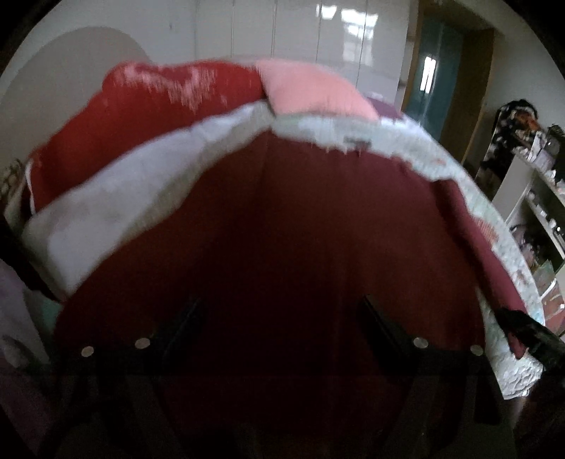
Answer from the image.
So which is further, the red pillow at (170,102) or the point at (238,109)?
the point at (238,109)
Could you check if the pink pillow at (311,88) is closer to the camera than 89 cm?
yes
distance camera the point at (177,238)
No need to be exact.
20 cm
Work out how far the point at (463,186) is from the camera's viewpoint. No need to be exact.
38 cm
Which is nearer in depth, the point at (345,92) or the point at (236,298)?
the point at (236,298)
